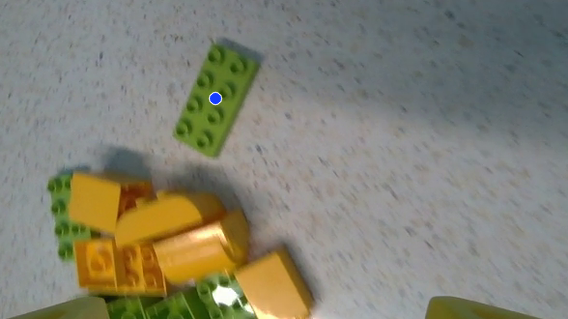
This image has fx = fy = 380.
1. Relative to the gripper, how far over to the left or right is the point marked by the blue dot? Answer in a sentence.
Measured sideways from the fingers, the position of the point marked by the blue dot is 2.9 centimeters left.
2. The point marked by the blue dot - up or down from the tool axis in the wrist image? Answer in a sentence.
For the jaws to point directly at the point marked by the blue dot, the camera frame direction is up.
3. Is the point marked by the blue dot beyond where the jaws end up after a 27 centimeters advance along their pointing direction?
no
